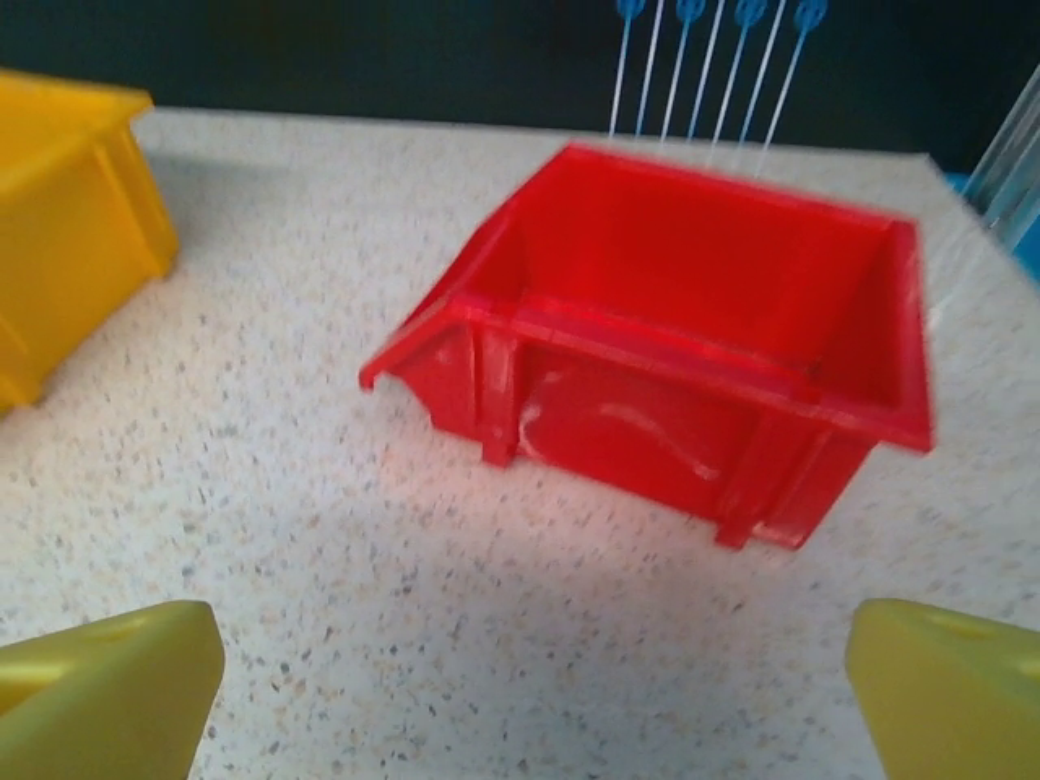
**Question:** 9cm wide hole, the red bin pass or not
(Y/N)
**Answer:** N.

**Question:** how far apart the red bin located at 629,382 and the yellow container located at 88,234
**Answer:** 24cm.

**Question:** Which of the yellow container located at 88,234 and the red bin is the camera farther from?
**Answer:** The yellow container.

